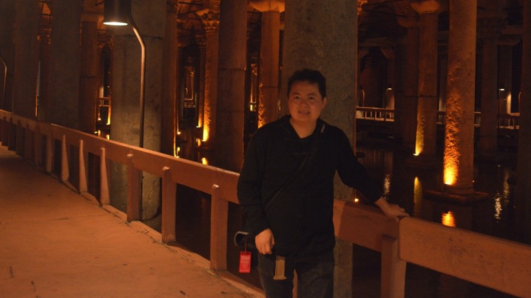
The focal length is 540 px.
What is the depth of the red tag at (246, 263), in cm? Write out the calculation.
Edges: (245, 250), (244, 273)
Physical size ≈ 11.0 cm
Apparent size = √((245 − 244)² + (273 − 250)²) = 23 px
Distance = focal length × physical size / apparent size = 540 × 11.0 / 23 = 258.3 cm
